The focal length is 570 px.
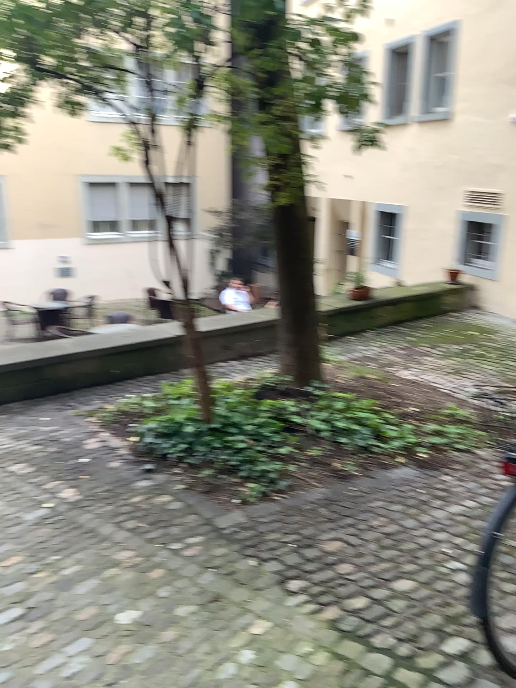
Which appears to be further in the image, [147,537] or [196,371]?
[196,371]

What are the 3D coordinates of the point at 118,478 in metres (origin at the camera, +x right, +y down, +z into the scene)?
(-0.84, 0.86, 3.48)

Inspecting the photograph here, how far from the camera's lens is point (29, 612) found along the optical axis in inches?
89.6

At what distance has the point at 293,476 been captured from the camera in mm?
3449

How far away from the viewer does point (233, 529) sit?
2.87 meters

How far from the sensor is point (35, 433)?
4336 mm

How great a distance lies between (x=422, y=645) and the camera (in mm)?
2031

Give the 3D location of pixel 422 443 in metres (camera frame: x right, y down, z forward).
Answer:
(1.13, 0.73, 3.92)

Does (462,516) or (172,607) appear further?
(462,516)

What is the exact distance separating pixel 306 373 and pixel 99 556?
7.96ft

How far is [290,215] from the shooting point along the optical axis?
13.0 feet

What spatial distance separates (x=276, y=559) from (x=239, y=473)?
927mm

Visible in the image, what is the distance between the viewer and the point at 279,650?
203 cm

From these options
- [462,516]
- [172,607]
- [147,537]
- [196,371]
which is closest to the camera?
[172,607]

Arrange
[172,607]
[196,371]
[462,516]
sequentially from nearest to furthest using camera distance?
[172,607] < [462,516] < [196,371]

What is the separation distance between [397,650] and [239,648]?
56 cm

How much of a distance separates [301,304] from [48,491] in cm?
222

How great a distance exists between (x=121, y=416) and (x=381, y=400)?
2.08 meters

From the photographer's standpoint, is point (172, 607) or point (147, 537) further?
point (147, 537)

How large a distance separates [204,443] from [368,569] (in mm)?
1520

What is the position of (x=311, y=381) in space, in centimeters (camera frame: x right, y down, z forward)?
(45, 37, 470)

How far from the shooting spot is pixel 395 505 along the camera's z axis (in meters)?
3.11

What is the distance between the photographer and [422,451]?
3.81m
